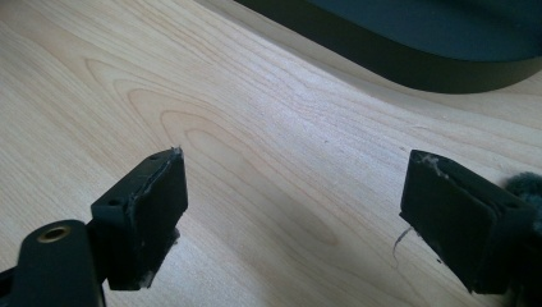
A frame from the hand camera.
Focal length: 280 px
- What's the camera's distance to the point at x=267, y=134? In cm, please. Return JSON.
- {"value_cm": 15.9}
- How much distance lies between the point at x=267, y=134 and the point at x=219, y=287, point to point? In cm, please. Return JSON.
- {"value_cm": 8.3}
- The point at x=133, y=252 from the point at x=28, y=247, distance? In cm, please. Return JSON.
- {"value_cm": 2.0}
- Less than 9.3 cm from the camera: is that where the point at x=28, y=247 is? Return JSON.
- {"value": true}
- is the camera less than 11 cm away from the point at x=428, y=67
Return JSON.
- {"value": false}
